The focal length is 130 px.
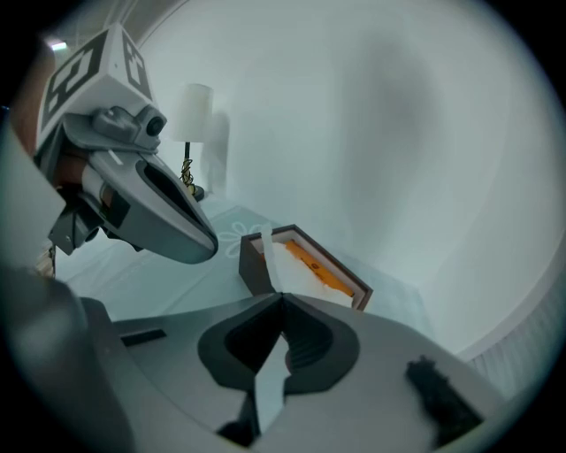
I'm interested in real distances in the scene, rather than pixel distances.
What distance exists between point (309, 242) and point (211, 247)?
0.671 ft

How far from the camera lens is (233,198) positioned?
487mm

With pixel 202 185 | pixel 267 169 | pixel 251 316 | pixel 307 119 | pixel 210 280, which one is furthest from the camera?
pixel 202 185

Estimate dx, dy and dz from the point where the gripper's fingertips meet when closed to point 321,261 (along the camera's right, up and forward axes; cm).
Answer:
(7.7, -1.5, 13.3)

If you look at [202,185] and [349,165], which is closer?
[349,165]

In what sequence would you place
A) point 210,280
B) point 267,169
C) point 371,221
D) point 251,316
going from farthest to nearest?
point 267,169, point 371,221, point 210,280, point 251,316

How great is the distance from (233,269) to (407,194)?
470 millimetres

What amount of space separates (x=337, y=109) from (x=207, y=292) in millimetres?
496

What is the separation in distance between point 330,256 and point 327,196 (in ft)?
0.616

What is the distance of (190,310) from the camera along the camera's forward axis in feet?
0.560

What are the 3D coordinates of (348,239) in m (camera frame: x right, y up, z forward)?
(0.202, -0.044, 0.390)

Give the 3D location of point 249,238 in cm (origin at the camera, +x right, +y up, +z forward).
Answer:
(-5.5, -2.2, 21.4)

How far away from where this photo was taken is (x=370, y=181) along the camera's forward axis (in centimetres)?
30.6

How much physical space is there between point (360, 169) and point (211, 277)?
0.424 metres

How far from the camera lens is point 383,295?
0.981 ft

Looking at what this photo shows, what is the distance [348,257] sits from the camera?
0.401 metres

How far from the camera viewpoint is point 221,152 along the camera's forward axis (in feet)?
1.392

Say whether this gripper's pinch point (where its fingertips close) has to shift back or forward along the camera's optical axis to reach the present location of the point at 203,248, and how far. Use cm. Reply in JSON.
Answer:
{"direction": "back", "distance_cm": 2.1}

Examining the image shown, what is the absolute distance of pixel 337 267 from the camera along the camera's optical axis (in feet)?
0.743

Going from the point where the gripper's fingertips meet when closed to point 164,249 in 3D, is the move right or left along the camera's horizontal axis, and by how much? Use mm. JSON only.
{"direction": "left", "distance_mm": 70}

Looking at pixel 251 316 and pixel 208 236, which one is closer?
pixel 251 316

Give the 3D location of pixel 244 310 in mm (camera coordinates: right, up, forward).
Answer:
(-24, -53, 73)

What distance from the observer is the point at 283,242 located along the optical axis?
0.261 metres

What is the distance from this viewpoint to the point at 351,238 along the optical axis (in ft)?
1.264

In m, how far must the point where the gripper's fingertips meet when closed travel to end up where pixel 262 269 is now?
0.085

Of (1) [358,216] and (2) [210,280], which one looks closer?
(2) [210,280]

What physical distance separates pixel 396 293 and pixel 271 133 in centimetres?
61.4
